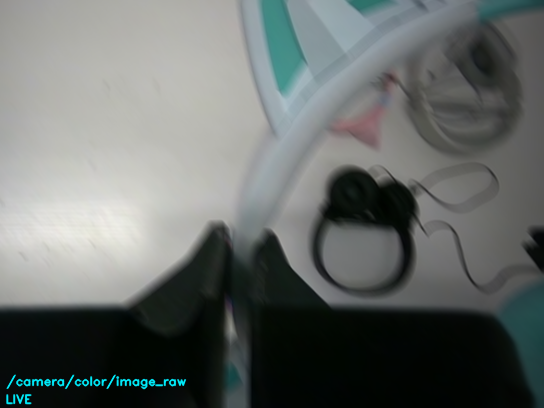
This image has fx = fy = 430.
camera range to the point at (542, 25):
80 centimetres
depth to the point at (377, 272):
62 centimetres
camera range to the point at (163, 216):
54 centimetres
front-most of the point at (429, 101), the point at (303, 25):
The point at (303, 25)
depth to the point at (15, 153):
50 centimetres
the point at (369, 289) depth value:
62 centimetres
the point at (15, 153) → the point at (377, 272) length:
50 centimetres
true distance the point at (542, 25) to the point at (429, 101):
37 centimetres
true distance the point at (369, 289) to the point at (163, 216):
31 centimetres
